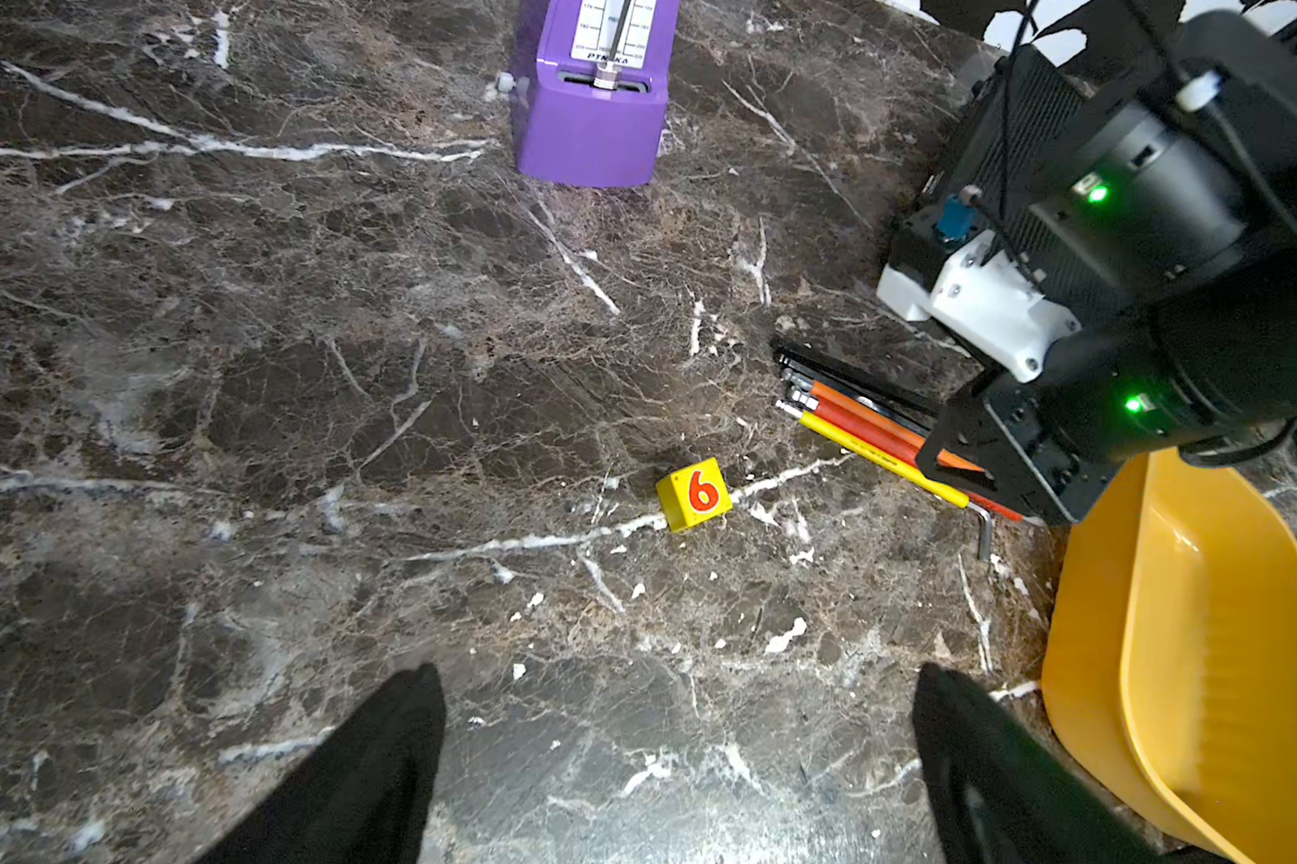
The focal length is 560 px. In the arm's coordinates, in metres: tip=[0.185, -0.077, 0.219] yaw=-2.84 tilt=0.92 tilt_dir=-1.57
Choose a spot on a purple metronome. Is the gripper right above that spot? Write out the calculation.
Purple metronome: pixel (597, 23)
Going straight down, the gripper lands at: (540, 653)
Error right in the image: about -0.009 m (as if seen from straight overhead; perspective puts the point's pixel right of the landing spot)
Error up in the image: about 0.287 m
Image right, in the arm's axes = (cos(yaw), sin(yaw)) = (cos(-2.84), sin(-2.84)) = (-0.955, -0.297)
Image up, in the arm's axes = (-sin(yaw), cos(yaw)) = (0.297, -0.955)
Move = error right * image right + error up * image up = -0.009 * (-0.955, -0.297) + 0.287 * (0.297, -0.955) = (0.094, -0.271) m
New position = tip + move = (0.185, -0.077) + (0.094, -0.271) = (0.279, -0.348) m
Length of the move = sqrt(0.094^2 + (-0.271)^2) = 0.287 m
Lined up (within 0.02 m)? 0.287 >= 0.02, so no
